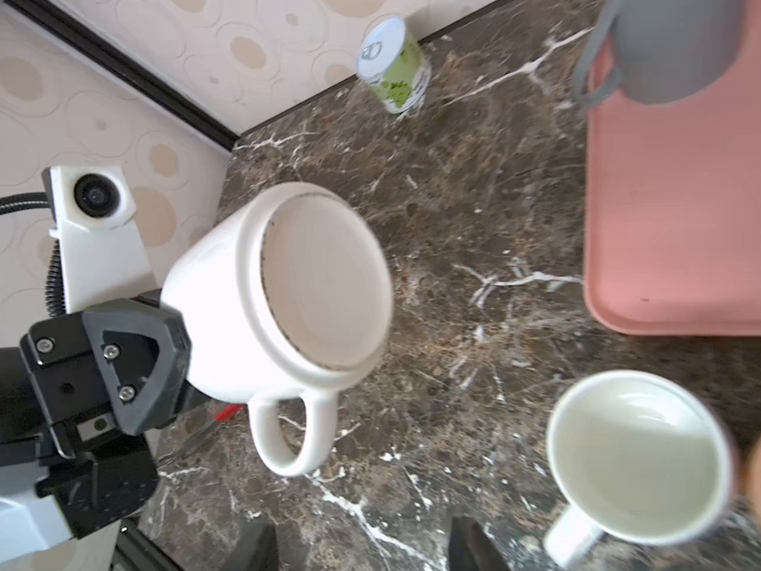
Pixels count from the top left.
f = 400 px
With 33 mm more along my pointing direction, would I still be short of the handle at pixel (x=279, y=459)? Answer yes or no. yes
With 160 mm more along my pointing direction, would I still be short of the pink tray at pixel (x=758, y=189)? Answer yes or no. yes
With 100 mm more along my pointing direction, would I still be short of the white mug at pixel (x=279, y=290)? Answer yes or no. no
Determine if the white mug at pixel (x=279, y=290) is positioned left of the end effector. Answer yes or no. yes
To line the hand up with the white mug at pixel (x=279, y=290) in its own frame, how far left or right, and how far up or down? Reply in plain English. The alignment correction needed for the white mug at pixel (x=279, y=290) in the end effector's frame is 2.9 cm to the left and 2.9 cm up.
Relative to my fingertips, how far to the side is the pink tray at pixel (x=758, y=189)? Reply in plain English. Lining my fingers up with the pink tray at pixel (x=758, y=189) takes a sideways move of 26.9 cm to the right.
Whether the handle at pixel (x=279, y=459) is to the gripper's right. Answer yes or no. no
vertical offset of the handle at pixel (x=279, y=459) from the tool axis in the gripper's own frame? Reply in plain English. The up/down offset of the handle at pixel (x=279, y=459) from the tool axis, in the gripper frame, is 4.6 cm down.
